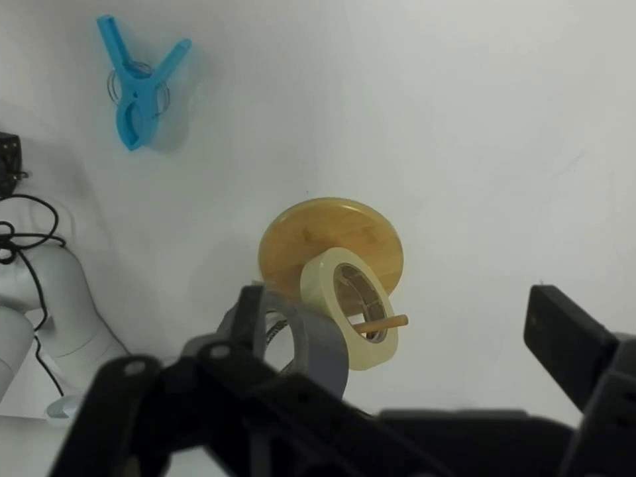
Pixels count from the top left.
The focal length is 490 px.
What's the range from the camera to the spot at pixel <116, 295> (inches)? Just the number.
24.3
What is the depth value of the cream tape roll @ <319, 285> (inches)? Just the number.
16.3
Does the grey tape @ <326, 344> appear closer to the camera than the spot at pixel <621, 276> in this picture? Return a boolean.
True
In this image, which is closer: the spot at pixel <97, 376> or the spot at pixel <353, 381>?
spot at pixel <97, 376>
